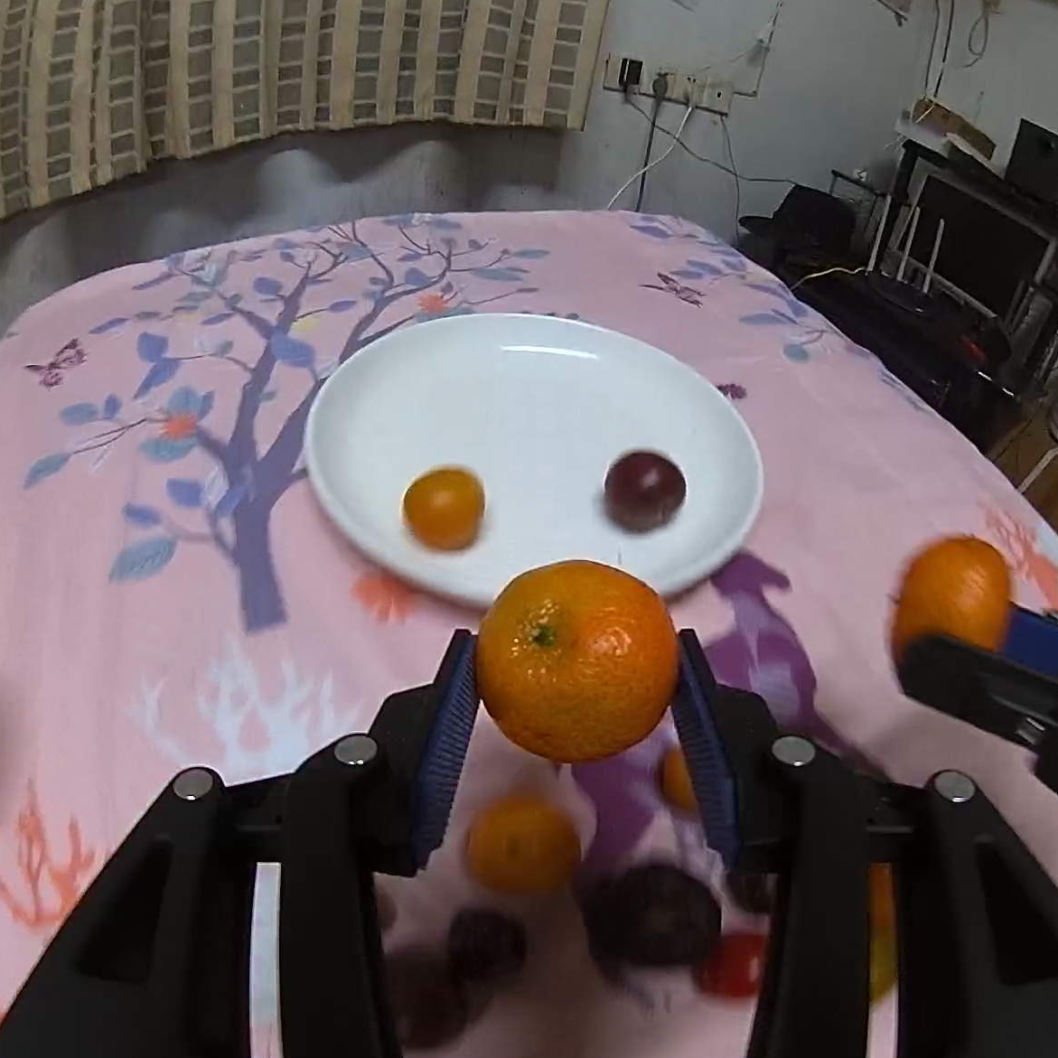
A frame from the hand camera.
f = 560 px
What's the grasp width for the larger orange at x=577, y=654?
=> 4.1 centimetres
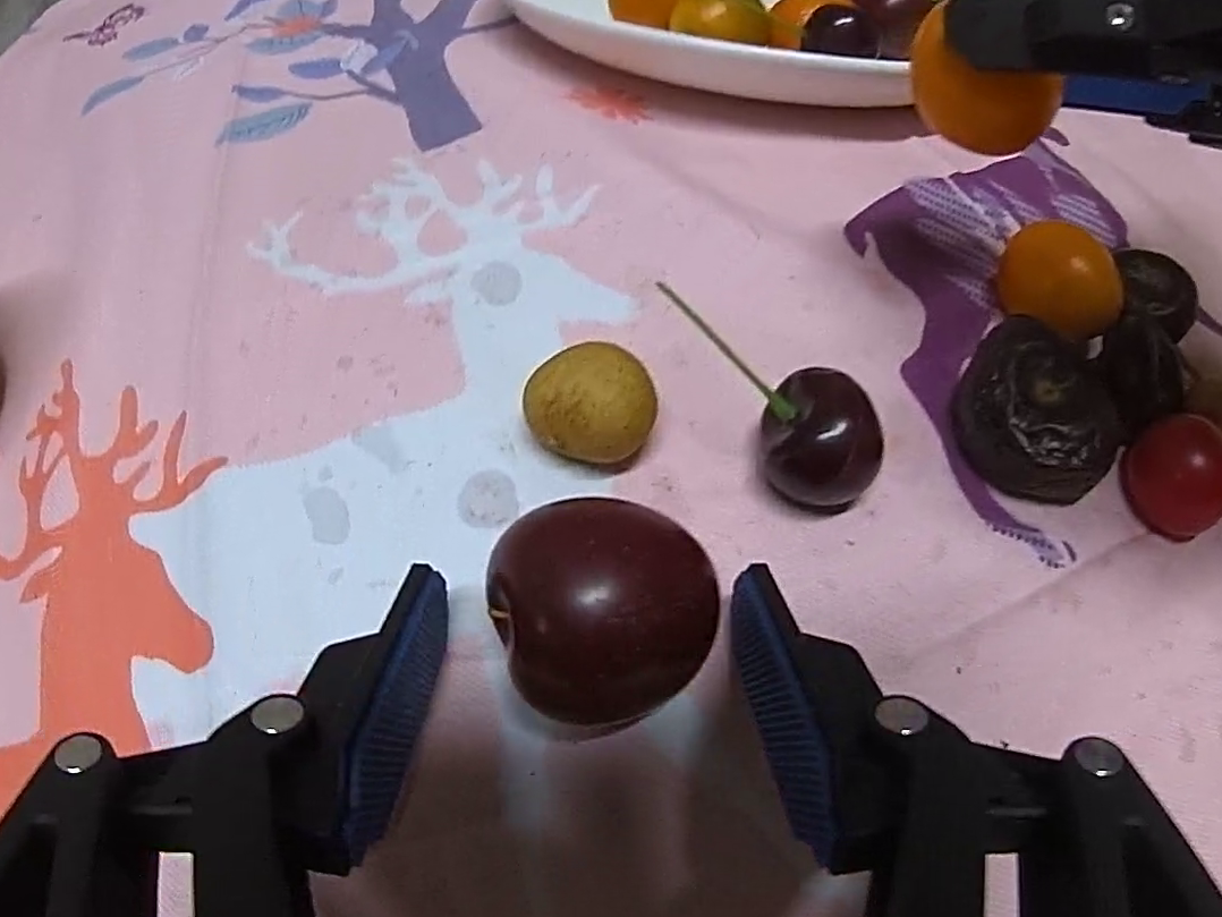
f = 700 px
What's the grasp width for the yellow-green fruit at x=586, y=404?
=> 2.7 centimetres
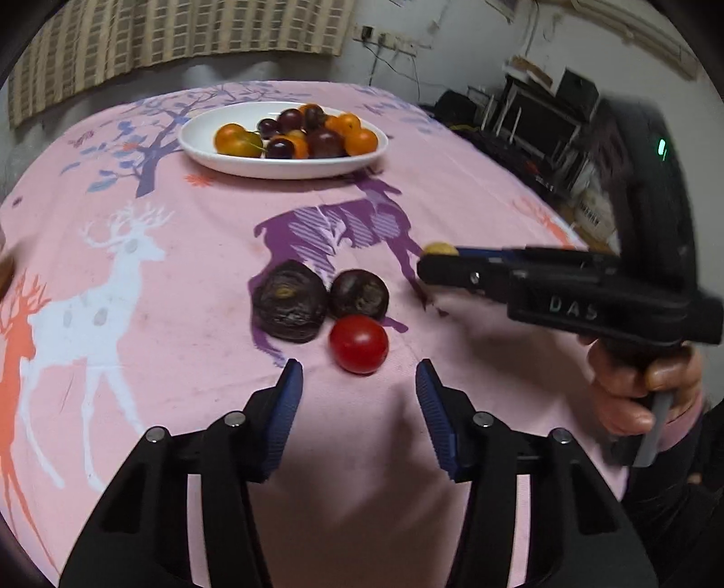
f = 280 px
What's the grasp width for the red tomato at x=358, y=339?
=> 3.0 centimetres
